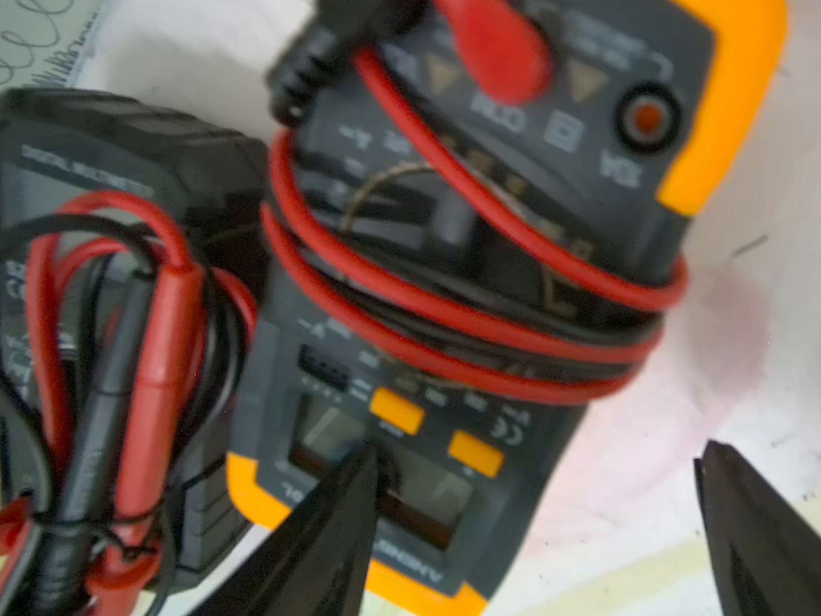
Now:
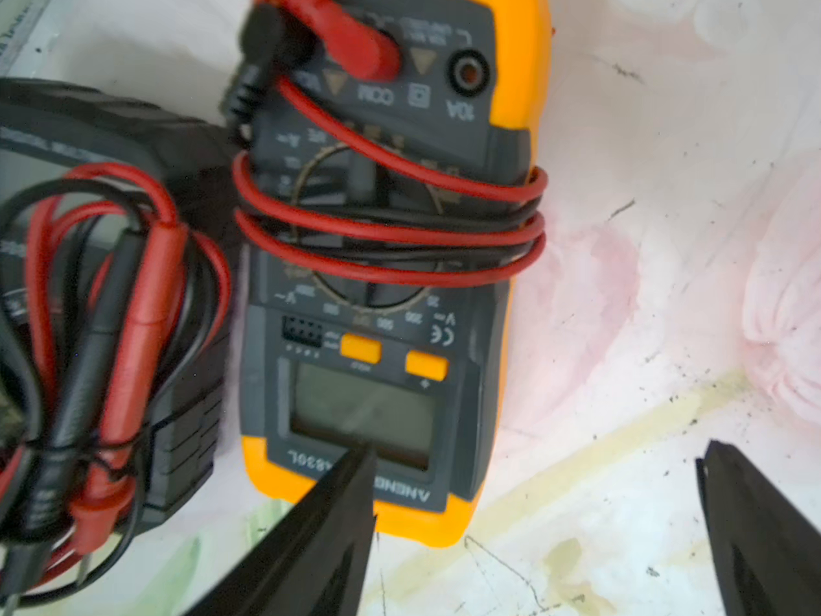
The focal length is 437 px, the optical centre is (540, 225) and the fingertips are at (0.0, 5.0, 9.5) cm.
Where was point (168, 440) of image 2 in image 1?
[199, 499]
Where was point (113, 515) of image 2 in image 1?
[137, 588]
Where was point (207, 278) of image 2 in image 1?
[232, 324]
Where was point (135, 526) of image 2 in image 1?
[167, 586]
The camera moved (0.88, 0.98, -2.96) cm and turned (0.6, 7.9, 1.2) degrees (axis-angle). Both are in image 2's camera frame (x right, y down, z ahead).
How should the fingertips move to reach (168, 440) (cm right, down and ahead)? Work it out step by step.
In image 1: (199, 499)
Lens distortion: small
Corrected for the turn = (199, 499) rotated by (-0.6, -7.9, -1.2) degrees = (94, 551)
Disparity in y = 551 − 440 = 111 px
Pixels from centre = 551 − 225 = 326 px
Depth = (focal length × move down − pixels from centre × move ahead) ÷ disparity = (437 × 0.98 − 326 × (-2.96)) ÷ 111 = (428.26 − (-964.96)) ÷ 111 = 1393.22 ÷ 111 = 12.6 cm
Right of the camera ≈ -10.8 cm
Down from the camera ≈ 5.8 cm
Offset = (right, down, depth) − fingertips = (-10.8, 5.8, 12.6) − (0.0, 5.0, 9.5) = (-10.8, 0.8, 3.1) cm
Would the fingertips close on that exact spot? no
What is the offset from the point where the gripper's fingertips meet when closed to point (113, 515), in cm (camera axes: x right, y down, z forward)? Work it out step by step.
In image 1: (137, 588)
Lens distortion: small
Corrected for the turn = (137, 588) rotated by (-0.6, -7.9, -1.2) degrees = (13, 664)
Disparity in y = 664 − 515 = 149 px
Pixels from centre = 664 − 225 = 439 px
Depth = (focal length × move down − pixels from centre × move ahead) ÷ disparity = (437 × 0.98 − 439 × (-2.96)) ÷ 149 = (428.26 − (-1299.44)) ÷ 149 = 1727.7 ÷ 149 = 11.6 cm
Right of the camera ≈ -11.4 cm
Down from the camera ≈ 7.3 cm
Offset = (right, down, depth) − fingertips = (-11.4, 7.3, 11.6) − (0.0, 5.0, 9.5) = (-11.4, 2.3, 2.1) cm
Would the fingertips close on that exact spot? no
